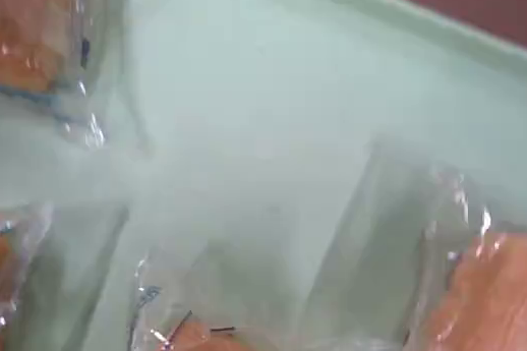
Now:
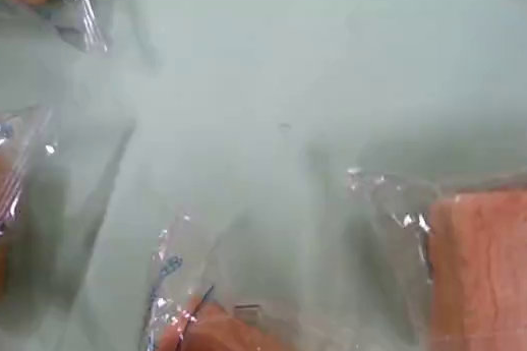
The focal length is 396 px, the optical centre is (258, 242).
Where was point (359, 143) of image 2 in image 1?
[344, 223]
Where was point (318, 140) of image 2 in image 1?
[306, 220]
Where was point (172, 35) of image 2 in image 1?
[166, 121]
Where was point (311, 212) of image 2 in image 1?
[300, 286]
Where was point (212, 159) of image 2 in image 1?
[205, 237]
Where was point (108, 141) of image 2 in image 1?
[105, 220]
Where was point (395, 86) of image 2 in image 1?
[376, 170]
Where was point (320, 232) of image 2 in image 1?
[309, 305]
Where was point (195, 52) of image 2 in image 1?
[188, 137]
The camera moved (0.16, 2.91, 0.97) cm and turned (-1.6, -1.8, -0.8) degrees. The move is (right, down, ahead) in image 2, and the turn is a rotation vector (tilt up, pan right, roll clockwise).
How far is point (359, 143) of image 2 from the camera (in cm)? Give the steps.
Match in image 1: (344, 223)
Lens distortion: small
Without the rotation = (344, 223) rotated by (1.6, 1.8, 0.8) degrees = (358, 213)
Parallax in y = 213 − 143 = 70 px
Pixels from centre = 213 − 242 = -29 px
Depth = (focal length × move down − pixels from centre × move ahead) ÷ parallax = (396 × 2.91 − (-29) × 0.97) ÷ 70 = (1152.36 − (-28.13)) ÷ 70 = 1180.49 ÷ 70 = 16.9 cm
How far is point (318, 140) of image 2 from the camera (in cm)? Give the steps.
Match in image 1: (306, 220)
Lens distortion: small
Without the rotation = (306, 220) rotated by (1.6, 1.8, 0.8) degrees = (319, 210)
Parallax in y = 210 − 140 = 70 px
Pixels from centre = 210 − 242 = -32 px
Depth = (focal length × move down − pixels from centre × move ahead) ÷ parallax = (396 × 2.91 − (-32) × 0.97) ÷ 70 = (1152.36 − (-31.04)) ÷ 70 = 1183.4 ÷ 70 = 16.9 cm
